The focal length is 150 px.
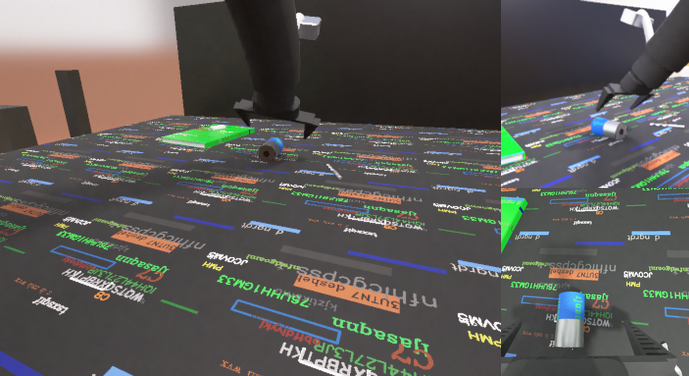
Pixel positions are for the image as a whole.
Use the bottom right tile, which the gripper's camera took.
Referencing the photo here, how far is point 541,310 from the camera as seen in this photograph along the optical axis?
0.208 m

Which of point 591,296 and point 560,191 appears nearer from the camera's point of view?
point 591,296

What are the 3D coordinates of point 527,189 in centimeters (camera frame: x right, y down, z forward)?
(-14.1, -19.3, 31.1)

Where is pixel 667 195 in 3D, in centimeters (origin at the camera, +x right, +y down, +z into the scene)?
(12.2, -14.5, 26.1)

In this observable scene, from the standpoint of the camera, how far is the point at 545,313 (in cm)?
20.6

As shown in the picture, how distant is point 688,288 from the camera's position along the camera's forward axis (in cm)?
19.9

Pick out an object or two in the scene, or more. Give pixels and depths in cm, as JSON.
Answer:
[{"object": "battery", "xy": [570, 321], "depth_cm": 16.6}]

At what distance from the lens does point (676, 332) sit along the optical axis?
0.593 feet

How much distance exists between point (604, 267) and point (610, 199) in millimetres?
137

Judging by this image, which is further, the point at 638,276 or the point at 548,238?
the point at 548,238

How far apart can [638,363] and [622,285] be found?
0.125 meters

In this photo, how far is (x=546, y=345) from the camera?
0.190 meters

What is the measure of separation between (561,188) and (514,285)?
0.696ft

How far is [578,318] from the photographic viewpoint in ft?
0.560

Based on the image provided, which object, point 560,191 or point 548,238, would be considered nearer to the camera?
point 548,238

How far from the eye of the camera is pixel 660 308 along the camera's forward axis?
0.633 feet

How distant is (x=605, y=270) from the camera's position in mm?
221

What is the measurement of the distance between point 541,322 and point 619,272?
12.7 centimetres
